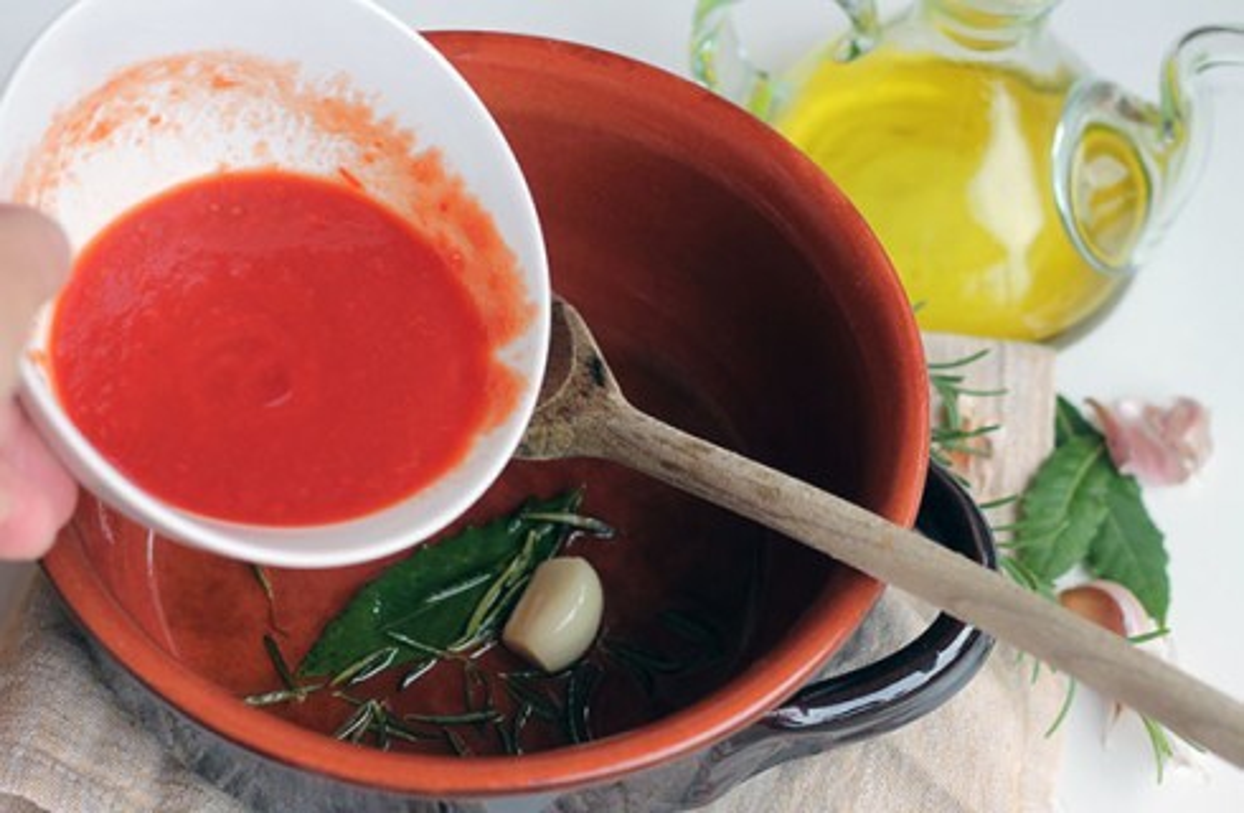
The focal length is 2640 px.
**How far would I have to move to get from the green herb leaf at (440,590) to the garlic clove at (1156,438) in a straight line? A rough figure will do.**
approx. 20 cm

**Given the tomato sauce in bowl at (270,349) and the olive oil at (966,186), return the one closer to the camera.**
the tomato sauce in bowl

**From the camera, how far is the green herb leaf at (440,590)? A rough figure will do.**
approx. 60 cm

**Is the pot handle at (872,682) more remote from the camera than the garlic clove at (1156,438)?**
no

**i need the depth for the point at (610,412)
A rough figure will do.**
approx. 58 cm

